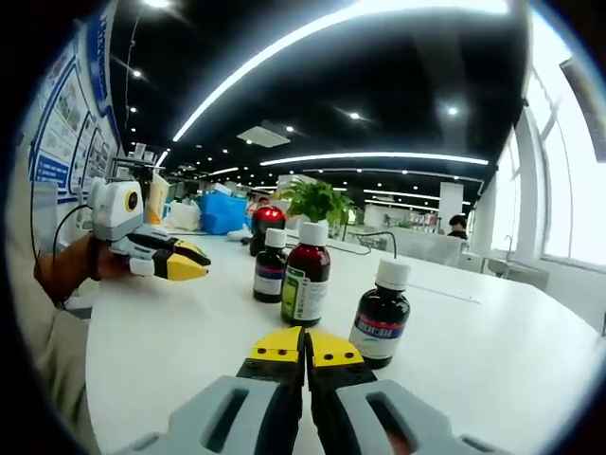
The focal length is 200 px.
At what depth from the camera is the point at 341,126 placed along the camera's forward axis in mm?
3348

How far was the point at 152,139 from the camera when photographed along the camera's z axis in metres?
3.890

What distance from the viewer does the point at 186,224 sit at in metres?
0.673

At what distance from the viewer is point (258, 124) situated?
353.0cm

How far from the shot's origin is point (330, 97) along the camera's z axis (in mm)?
2570

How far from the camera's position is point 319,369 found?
6.8cm

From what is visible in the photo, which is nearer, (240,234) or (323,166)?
(240,234)

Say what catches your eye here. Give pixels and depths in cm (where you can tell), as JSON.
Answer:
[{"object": "potted plant", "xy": [317, 204], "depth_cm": 92.7}, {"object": "scanner", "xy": [267, 226]}]

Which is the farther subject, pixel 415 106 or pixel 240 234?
pixel 415 106

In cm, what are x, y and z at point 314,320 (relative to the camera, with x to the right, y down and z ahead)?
(0.4, 9.8, 20.8)

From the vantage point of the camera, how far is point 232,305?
0.756 feet

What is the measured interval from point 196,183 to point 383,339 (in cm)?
604.2

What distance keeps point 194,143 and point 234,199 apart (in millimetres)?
5333

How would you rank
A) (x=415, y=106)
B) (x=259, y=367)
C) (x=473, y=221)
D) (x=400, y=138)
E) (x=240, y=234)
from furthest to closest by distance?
1. (x=473, y=221)
2. (x=400, y=138)
3. (x=415, y=106)
4. (x=240, y=234)
5. (x=259, y=367)

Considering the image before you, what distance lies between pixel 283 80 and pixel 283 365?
3.195m

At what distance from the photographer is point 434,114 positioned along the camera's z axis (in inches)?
89.30

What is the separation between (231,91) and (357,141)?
2.641m

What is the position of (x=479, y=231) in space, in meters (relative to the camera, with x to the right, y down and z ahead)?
(4.068, -0.028, 3.582)
